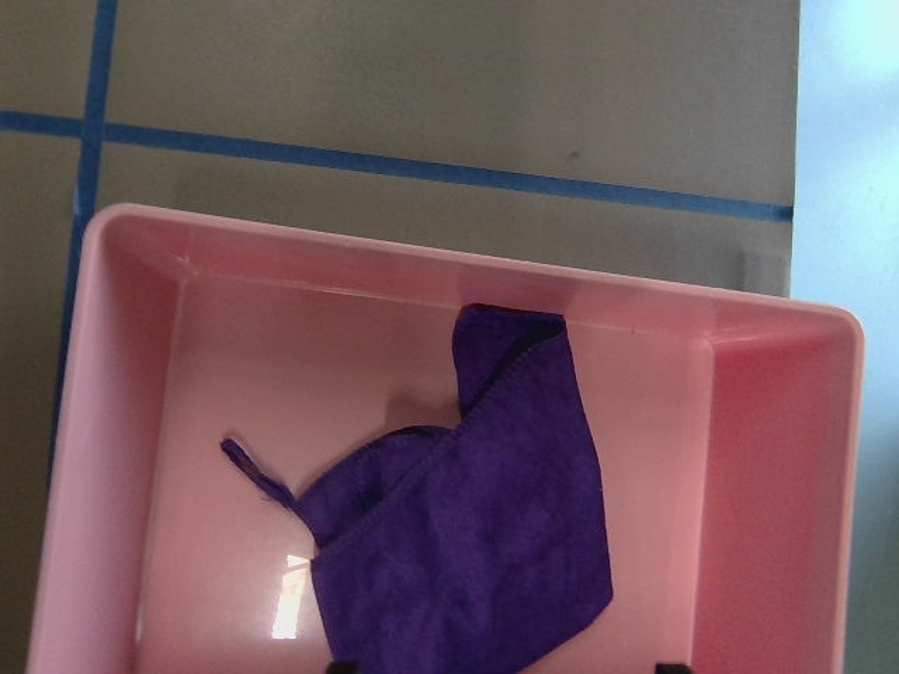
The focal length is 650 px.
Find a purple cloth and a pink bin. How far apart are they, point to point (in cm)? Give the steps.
Purple cloth: pixel (464, 558), depth ≈ 33.5 cm
Pink bin: pixel (219, 326), depth ≈ 33.9 cm
Gap across the image ≈ 17.5 cm
Depth gap = 33.9 - 33.5 = 0.4 cm
Distance = √(gap across the image² + depth gap²) = √(17.5² + 0.4²) = 17.5 cm
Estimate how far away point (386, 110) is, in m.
0.361
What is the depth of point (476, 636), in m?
0.345
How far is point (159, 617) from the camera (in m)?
0.328
